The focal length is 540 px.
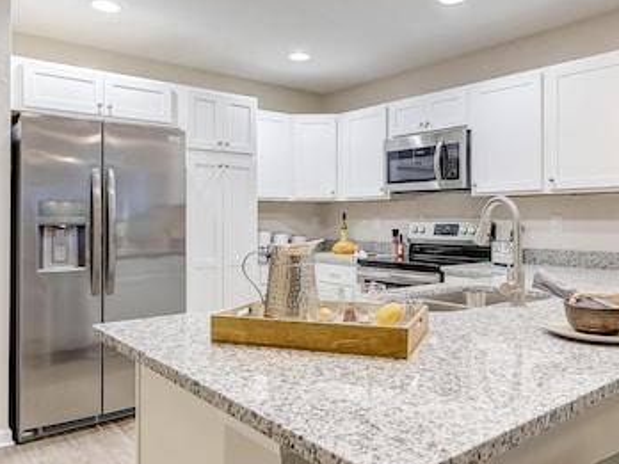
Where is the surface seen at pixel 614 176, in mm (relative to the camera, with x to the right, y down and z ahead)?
(1727, -313, 2936)

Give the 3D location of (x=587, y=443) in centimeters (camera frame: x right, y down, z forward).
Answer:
(77, 59, 146)

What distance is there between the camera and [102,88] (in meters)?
3.71

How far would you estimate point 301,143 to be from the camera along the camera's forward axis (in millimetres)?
5024

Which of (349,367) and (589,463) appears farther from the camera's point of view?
(589,463)

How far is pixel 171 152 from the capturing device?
360cm

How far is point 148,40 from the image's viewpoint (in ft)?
13.0

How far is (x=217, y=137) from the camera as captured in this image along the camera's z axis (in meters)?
4.19

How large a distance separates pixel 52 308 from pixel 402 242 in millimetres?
2701

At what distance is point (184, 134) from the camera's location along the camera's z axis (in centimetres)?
368

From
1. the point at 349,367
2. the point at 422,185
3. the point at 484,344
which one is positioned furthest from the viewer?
the point at 422,185

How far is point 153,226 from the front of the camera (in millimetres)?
3524

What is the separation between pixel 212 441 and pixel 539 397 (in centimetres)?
68

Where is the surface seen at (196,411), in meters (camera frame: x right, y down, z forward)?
(-0.25, 0.40, 1.25)

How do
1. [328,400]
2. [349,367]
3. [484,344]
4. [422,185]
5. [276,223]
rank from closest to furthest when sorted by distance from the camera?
1. [328,400]
2. [349,367]
3. [484,344]
4. [422,185]
5. [276,223]

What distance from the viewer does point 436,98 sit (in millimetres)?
3983

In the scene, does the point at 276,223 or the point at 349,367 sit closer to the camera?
the point at 349,367

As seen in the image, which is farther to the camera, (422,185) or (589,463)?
(422,185)

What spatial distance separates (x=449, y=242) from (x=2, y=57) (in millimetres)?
3144

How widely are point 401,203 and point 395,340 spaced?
12.4 ft

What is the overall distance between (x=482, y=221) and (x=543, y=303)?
1.26 feet

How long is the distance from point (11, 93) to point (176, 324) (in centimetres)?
248

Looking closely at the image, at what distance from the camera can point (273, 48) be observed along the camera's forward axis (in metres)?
4.13
